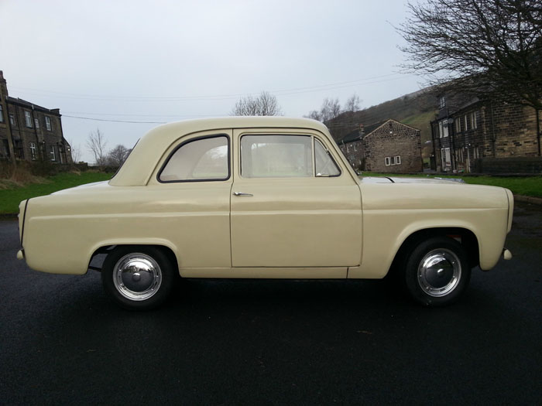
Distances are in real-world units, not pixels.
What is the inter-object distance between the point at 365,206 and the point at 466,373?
147 cm

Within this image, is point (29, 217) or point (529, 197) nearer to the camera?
point (29, 217)

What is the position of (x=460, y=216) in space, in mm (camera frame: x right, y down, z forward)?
(1678, 117, 3391)

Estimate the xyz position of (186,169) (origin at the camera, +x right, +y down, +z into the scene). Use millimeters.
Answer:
(-800, -314, 3611)

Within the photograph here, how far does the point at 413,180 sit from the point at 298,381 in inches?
91.8

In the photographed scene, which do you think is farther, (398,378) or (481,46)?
(481,46)

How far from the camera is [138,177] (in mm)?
3568

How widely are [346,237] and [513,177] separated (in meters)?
21.2

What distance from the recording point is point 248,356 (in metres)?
2.72

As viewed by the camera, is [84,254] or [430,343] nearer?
[430,343]

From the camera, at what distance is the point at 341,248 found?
3.38 metres

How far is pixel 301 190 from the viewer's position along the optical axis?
3420 millimetres

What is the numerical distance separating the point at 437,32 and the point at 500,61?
1.76 metres

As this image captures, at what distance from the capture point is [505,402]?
2135 mm

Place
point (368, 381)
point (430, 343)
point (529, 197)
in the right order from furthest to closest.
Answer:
point (529, 197)
point (430, 343)
point (368, 381)

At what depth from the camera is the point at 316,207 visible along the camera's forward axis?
3361 mm

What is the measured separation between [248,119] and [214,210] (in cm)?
94

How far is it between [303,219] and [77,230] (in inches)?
80.2

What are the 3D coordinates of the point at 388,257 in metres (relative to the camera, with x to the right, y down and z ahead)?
(1.04, 0.49, 3.38)

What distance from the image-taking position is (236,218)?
3.37 metres

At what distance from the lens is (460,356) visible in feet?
8.70

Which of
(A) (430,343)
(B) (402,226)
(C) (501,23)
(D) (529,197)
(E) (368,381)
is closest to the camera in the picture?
(E) (368,381)

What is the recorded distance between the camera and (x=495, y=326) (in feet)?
10.2
